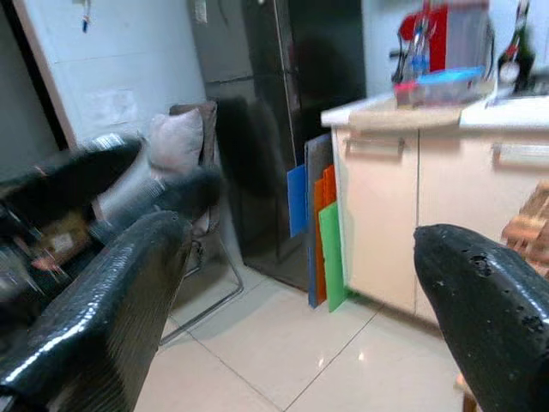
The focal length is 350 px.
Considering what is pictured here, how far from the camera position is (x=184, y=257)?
98 mm

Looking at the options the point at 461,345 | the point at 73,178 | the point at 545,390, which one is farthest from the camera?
the point at 73,178

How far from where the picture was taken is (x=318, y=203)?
1187 millimetres

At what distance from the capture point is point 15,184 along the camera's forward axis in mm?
165

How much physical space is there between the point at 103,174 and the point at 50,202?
2.9cm

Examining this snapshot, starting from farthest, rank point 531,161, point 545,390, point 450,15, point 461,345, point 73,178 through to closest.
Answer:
point 450,15, point 531,161, point 73,178, point 461,345, point 545,390

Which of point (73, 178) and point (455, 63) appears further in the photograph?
point (455, 63)

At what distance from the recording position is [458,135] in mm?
878

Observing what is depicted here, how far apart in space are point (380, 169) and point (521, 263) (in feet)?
3.368

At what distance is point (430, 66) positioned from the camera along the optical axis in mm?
1048

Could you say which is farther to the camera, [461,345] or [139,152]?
[139,152]

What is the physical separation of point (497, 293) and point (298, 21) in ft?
3.956

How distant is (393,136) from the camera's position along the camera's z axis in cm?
99.1

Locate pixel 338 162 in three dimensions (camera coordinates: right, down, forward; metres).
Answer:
(0.216, -0.128, 1.154)

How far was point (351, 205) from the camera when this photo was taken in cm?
118.4

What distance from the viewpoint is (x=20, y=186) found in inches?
6.48

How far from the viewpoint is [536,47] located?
103.7 centimetres

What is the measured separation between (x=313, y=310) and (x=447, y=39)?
104.5cm

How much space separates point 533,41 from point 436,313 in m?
1.303

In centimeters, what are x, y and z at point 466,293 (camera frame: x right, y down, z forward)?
(4.3, 2.1, 7.6)

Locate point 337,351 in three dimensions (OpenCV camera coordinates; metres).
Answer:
(0.216, 0.508, 1.163)

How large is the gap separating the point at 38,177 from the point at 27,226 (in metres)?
0.025
